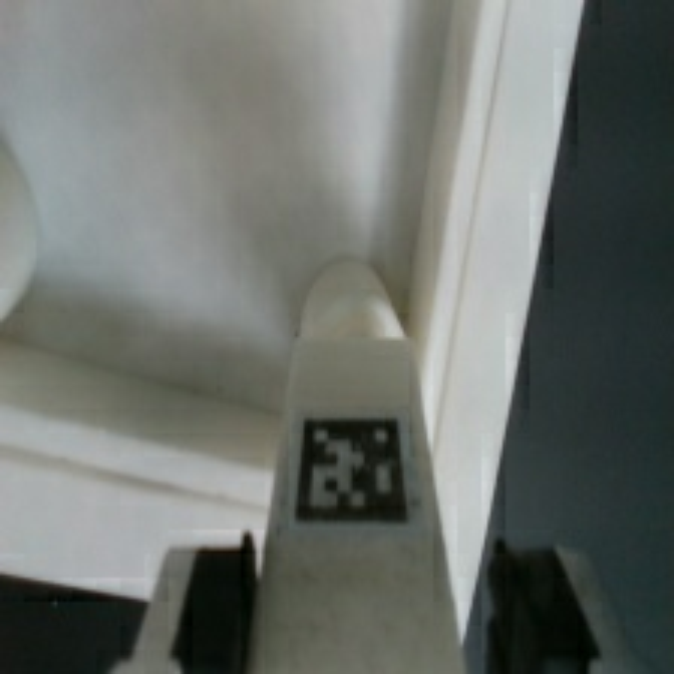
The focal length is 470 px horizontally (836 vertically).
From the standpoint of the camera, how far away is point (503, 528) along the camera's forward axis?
7.38 inches

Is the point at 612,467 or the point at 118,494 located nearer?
the point at 118,494

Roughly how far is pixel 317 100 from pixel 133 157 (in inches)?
2.26

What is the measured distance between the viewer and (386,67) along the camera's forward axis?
151mm

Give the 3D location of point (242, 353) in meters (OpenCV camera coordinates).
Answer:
(-0.034, 0.004, 0.160)

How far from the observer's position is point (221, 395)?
162mm

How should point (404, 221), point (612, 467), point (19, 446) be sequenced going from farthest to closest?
point (612, 467)
point (404, 221)
point (19, 446)

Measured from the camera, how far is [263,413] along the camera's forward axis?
162 mm

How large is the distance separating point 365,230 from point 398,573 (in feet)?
0.323

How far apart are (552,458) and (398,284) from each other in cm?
7.5

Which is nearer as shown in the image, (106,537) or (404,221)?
(106,537)

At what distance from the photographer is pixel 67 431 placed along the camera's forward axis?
132mm

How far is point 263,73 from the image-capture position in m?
0.147

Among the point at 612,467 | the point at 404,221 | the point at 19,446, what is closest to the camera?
the point at 19,446

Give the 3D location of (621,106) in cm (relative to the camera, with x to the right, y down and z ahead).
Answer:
(9.6, -4.4, 16.4)

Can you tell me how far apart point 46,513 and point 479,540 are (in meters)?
0.130

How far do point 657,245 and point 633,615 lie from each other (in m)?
0.091

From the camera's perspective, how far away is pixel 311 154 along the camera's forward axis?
15.2 centimetres

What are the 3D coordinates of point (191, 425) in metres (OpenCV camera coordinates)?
(-0.046, 0.016, 0.146)

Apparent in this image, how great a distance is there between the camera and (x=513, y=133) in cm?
13.2

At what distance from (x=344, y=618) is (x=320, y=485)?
0.048ft

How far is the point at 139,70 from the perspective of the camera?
0.143 m
